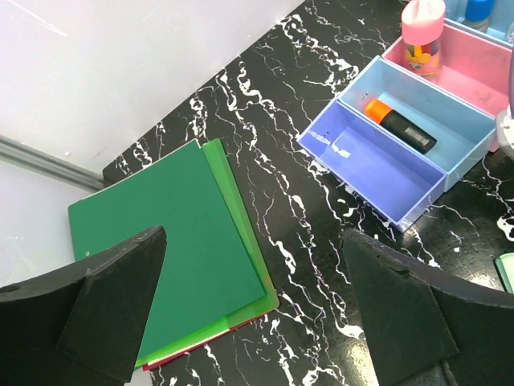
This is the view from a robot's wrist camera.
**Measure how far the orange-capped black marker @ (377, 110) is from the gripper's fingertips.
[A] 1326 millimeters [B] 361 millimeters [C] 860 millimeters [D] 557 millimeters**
B

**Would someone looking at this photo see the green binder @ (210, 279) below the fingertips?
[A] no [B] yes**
B

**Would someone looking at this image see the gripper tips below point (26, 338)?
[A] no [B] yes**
A

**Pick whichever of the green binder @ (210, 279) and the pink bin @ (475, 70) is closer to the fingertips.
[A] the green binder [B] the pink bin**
A

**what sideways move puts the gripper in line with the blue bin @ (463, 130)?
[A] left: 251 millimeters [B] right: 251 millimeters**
B

